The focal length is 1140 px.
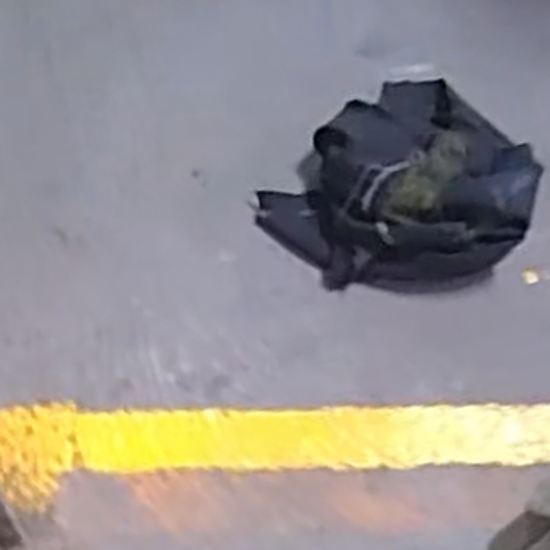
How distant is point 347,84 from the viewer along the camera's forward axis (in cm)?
114.4

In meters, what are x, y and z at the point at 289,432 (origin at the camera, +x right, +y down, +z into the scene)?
(0.012, 0.128, 0.952)

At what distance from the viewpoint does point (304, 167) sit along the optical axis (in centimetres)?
107.7

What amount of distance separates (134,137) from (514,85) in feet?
1.27

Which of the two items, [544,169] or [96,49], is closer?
[544,169]

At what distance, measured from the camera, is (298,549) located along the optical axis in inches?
35.51

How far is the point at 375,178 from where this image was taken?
1.00m

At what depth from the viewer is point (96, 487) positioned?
92.4 cm

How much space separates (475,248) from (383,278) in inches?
3.32

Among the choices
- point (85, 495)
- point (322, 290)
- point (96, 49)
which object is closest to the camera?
point (85, 495)

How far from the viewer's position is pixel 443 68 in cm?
115.1

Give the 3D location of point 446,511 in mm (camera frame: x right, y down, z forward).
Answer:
(135, 184, 914)

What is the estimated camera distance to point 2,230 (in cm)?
105.4

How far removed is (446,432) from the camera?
0.95 meters

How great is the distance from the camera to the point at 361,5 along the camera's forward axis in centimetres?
120.2

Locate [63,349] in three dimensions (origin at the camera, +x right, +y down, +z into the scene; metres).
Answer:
(-0.179, 0.062, 0.985)

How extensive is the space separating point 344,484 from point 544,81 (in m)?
0.48

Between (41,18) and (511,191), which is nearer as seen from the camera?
(511,191)

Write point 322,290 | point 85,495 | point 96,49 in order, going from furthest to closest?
point 96,49, point 322,290, point 85,495

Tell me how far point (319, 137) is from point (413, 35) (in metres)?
0.20

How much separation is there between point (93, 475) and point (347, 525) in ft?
0.67

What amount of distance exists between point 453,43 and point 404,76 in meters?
0.07

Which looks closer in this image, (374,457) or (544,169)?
(374,457)
